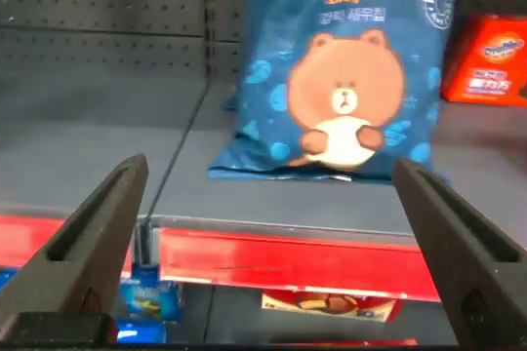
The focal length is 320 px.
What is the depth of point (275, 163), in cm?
28.4
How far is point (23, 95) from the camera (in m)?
0.413
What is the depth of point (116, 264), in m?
0.093
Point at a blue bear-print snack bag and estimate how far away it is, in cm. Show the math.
Position in the image: (339, 94)
Opposite edges: (238, 88), (438, 90)
Span in the image = √((438 − 238)² + (90 − 88)²) = 200 px
Actual span ≈ 16.4 cm
Distance from the camera = focal length × actual span / span in the image = 320 × 16.4 / 200 = 26.2 cm
